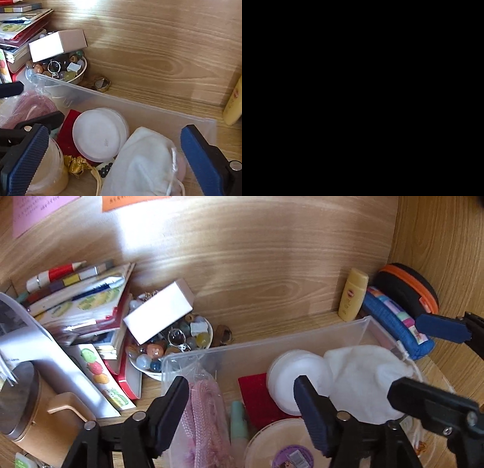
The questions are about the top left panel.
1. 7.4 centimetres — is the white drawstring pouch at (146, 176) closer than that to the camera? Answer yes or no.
No
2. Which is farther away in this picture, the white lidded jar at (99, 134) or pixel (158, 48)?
Pixel (158, 48)
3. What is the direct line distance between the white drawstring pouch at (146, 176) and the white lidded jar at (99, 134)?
9.1 centimetres
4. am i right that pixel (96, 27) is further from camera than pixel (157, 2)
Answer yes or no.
Yes
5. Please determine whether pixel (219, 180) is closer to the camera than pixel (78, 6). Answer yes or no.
Yes
